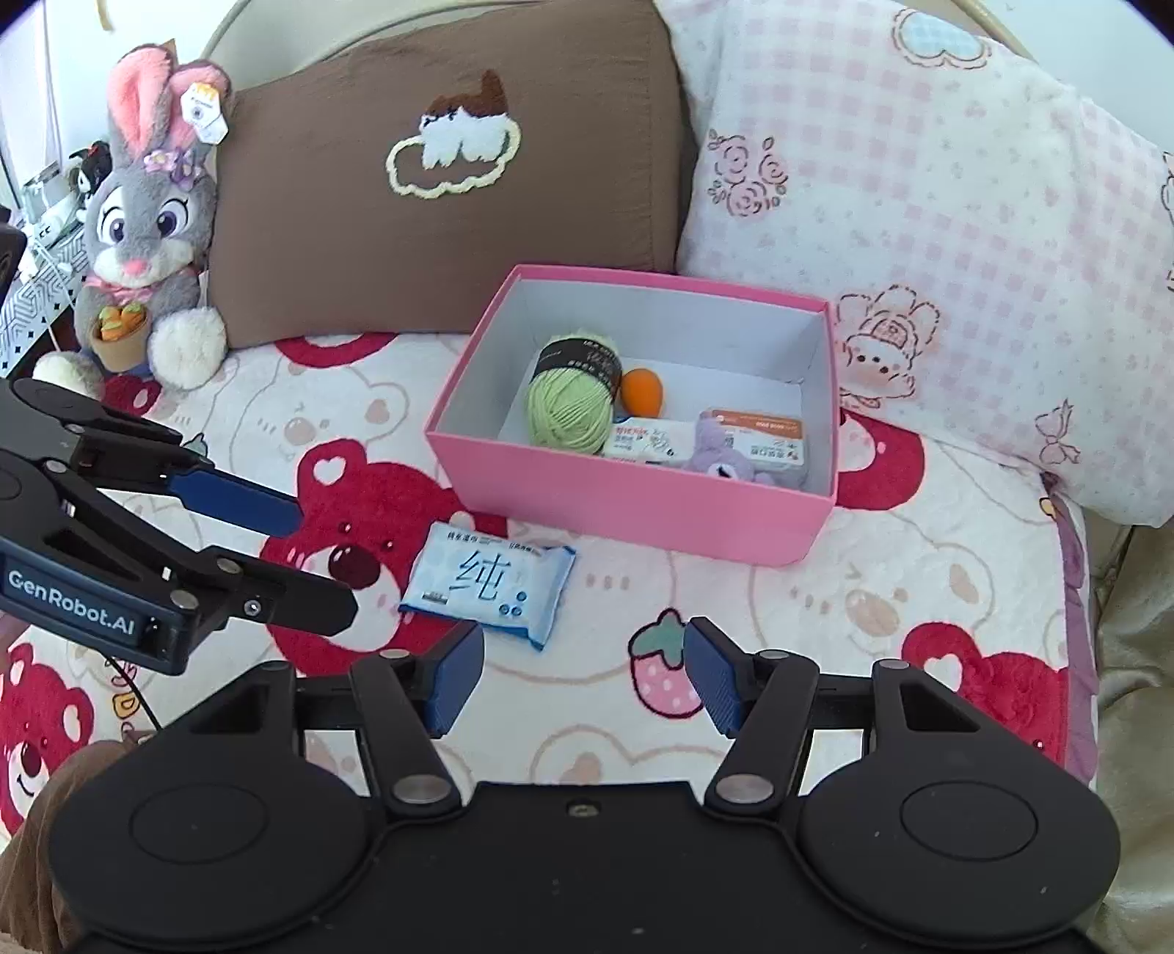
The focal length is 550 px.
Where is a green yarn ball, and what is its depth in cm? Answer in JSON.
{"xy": [569, 412], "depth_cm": 42.9}
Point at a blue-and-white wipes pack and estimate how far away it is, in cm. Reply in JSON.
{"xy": [489, 584], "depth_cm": 41.1}
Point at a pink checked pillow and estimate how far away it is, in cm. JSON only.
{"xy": [918, 184], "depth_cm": 30.6}
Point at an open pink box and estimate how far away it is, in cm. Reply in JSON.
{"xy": [632, 500], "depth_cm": 37.9}
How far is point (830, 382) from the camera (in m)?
0.382
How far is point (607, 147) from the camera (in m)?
0.386
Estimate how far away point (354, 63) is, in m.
0.423
